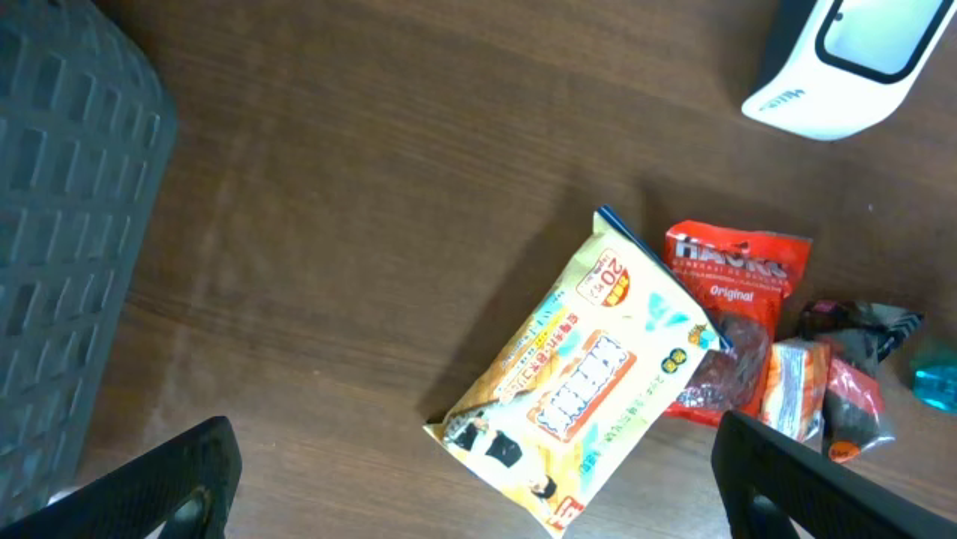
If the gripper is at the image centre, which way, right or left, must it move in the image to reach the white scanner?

right

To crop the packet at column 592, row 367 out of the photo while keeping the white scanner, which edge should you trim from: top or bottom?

bottom

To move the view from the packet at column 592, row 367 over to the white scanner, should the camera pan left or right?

right

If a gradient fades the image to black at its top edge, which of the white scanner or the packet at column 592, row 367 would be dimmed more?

the white scanner

